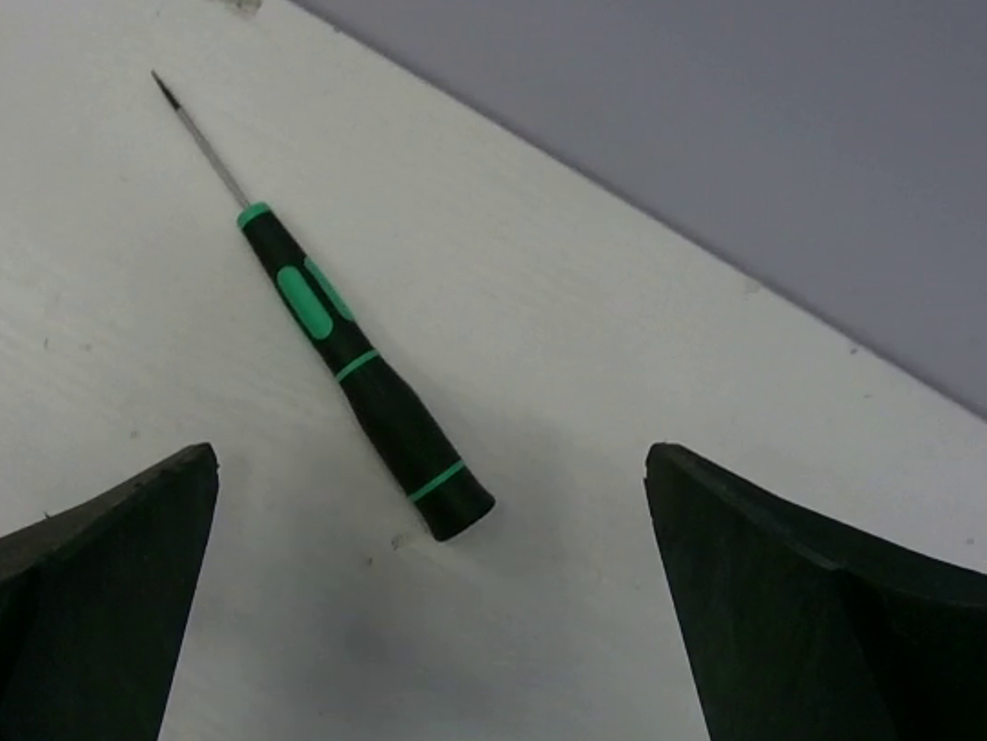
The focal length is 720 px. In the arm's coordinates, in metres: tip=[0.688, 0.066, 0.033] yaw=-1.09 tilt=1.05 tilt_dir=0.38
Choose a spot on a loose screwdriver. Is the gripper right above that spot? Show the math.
Loose screwdriver: at (356, 365)
Going straight down, the gripper lands at: (410, 467)
Offset right in the picture ≈ -0.014 m
Offset up in the picture ≈ 0.025 m
Picture right, in the arm's axes = (cos(yaw), sin(yaw)) = (cos(-1.09), sin(-1.09)) = (0.462, -0.887)
Picture up, in the arm's axes = (-sin(yaw), cos(yaw)) = (0.887, 0.462)
Move = offset right × picture right + offset up × picture up = -0.014 × (0.462, -0.887) + 0.025 × (0.887, 0.462) = (0.016, 0.024) m
Goal = tip + move = (0.688, 0.066) + (0.016, 0.024) = (0.704, 0.090) m
Length of the move = √(0.016² + 0.024²) = 0.029 m
Lined up (within 0.02 m)? 0.029 ≥ 0.02, so no
